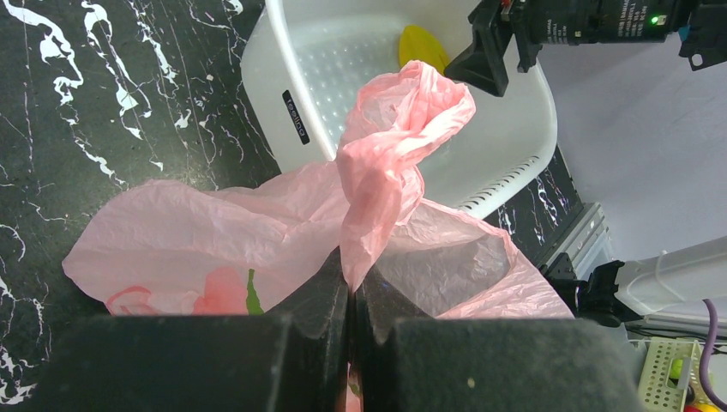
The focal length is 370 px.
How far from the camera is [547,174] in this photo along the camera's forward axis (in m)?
0.718

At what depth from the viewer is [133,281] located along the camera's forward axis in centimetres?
25.9

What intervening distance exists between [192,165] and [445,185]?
0.304 meters

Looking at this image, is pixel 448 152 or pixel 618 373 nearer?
pixel 618 373

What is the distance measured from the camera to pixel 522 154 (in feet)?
1.434

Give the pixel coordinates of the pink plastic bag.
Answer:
(197, 240)

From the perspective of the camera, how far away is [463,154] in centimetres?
52.5

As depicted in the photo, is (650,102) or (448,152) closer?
(448,152)

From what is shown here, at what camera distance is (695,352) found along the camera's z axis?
82.5 centimetres

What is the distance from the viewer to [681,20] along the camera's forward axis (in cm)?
28.4

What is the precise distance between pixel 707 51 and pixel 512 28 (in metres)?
0.149

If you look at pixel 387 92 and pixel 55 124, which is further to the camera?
pixel 55 124

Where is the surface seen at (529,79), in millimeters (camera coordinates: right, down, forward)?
(217, -164, 463)

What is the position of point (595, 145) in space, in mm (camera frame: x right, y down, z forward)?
(491, -132, 755)

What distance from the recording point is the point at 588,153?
77.4 centimetres

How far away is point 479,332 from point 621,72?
2.716 ft

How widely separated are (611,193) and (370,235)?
0.861 meters

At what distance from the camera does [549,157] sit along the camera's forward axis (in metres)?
0.430
